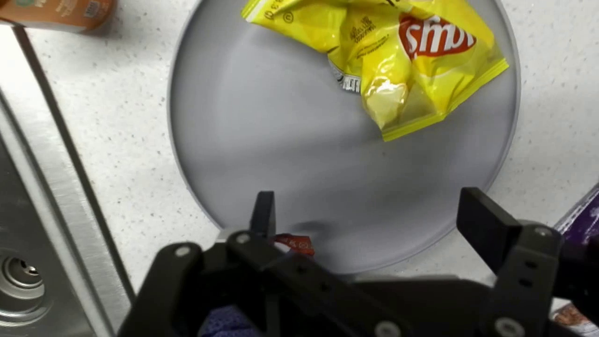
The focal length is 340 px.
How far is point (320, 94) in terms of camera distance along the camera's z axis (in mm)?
262

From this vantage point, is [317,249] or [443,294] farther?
[317,249]

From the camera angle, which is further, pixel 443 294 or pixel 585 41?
pixel 585 41

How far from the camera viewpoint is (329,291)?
82 millimetres

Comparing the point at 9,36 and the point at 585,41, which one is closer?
the point at 9,36

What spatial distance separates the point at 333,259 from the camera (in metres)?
0.301

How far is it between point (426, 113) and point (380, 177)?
8.1 cm

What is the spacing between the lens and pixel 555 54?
0.273 meters

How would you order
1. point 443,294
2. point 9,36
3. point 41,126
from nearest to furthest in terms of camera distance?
1. point 443,294
2. point 9,36
3. point 41,126

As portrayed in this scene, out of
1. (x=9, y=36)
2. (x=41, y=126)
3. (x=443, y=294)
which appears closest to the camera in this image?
(x=443, y=294)

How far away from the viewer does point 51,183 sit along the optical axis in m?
0.266

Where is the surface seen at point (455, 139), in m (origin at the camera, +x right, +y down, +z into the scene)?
(0.127, -0.021, 0.284)

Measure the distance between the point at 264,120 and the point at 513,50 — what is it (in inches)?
7.61

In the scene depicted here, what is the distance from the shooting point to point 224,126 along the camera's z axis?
0.859 feet

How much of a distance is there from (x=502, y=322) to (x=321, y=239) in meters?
0.234

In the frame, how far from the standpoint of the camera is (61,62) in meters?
0.241

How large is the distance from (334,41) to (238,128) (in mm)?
101

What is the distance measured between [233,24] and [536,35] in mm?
232

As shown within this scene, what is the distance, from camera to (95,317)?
0.309 metres

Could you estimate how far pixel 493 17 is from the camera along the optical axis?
25.0cm

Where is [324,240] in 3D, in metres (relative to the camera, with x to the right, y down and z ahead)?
(0.019, 0.067, 0.300)

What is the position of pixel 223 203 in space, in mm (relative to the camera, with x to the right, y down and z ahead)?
(-63, 32, 275)

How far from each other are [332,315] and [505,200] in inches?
11.59
